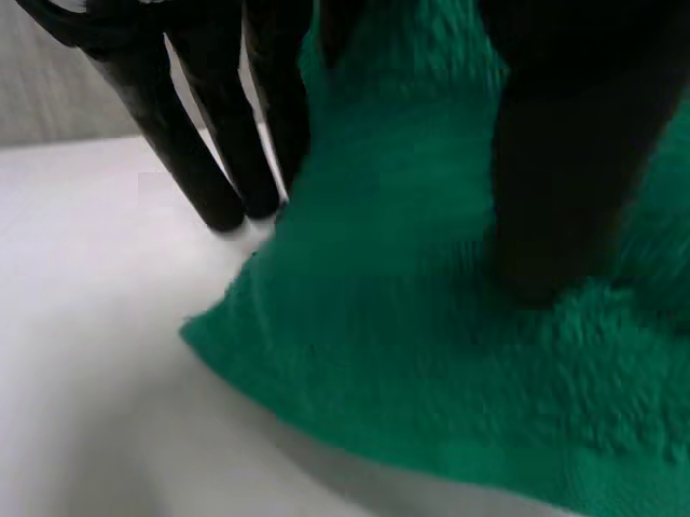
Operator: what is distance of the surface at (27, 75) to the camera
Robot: ~0.500 m
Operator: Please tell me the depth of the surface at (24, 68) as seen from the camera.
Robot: ~0.495 m
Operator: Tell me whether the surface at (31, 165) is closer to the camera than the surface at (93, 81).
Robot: Yes
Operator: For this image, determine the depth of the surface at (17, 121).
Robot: ~0.511 m
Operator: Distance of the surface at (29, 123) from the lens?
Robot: ~0.519 m
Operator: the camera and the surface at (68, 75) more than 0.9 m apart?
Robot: No
